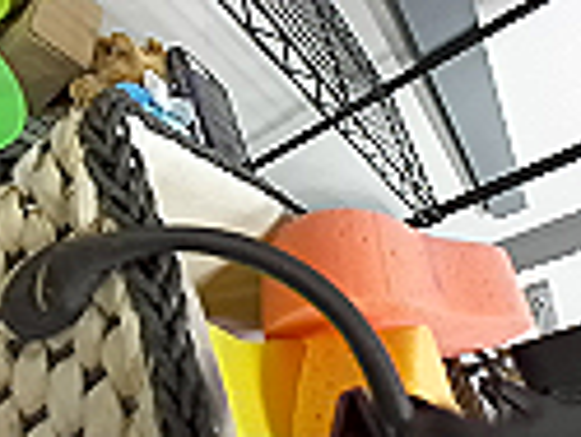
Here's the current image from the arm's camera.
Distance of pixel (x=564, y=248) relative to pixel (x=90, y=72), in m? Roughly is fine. Around 2.16 m.
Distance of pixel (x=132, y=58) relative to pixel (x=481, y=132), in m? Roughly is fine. Around 0.86 m.
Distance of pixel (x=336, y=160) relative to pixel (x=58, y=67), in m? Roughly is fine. Around 0.75 m.
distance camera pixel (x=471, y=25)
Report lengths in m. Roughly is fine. Around 0.82 m.
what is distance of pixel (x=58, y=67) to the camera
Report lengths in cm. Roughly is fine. Around 57 cm.
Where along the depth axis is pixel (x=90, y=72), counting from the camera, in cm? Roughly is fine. Around 60 cm.
